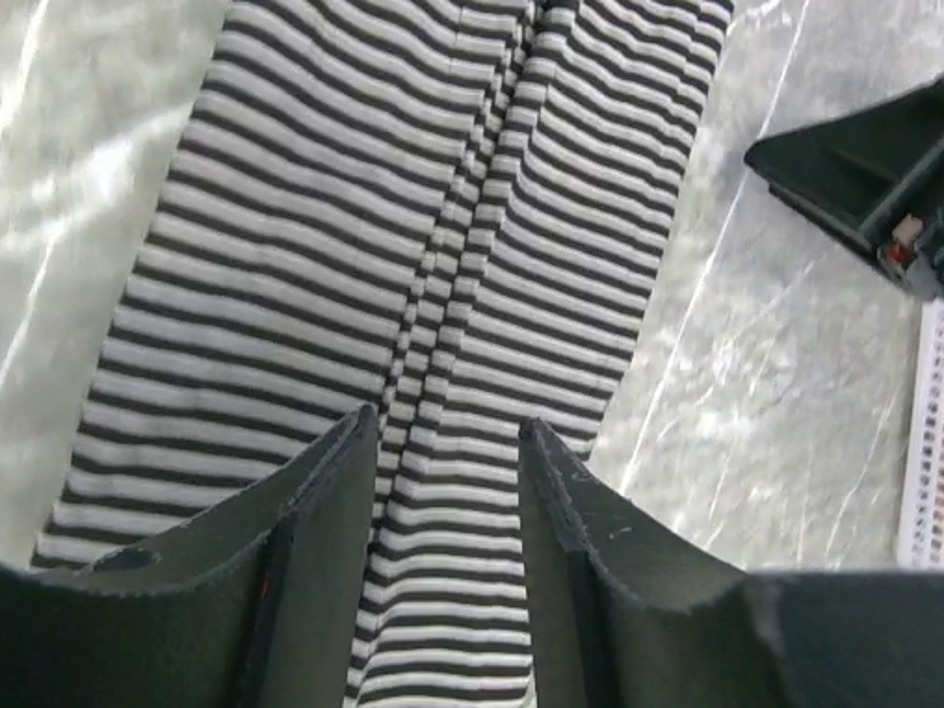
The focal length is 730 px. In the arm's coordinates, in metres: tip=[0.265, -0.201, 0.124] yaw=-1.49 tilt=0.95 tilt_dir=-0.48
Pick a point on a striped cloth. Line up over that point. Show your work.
Striped cloth: at (417, 199)
Spot straight below the gripper: (254, 363)
Offset right in the image ≈ 0.060 m
Offset up in the image ≈ 0.056 m
Image right, in the arm's axes = (cos(yaw), sin(yaw)) = (cos(-1.49), sin(-1.49)) = (0.081, -0.997)
Image up, in the arm's axes = (-sin(yaw), cos(yaw)) = (0.997, 0.081)
Move = offset right · image right + offset up · image up = 0.060 · (0.081, -0.997) + 0.056 · (0.997, 0.081) = (0.061, -0.055) m
New position = tip + move = (0.265, -0.201) + (0.061, -0.055) = (0.326, -0.256) m
Distance to move = √(0.061² + (-0.055)²) = 0.082 m
Lined up to begin with (within 0.02 m)? 0.082 ≥ 0.02, so no
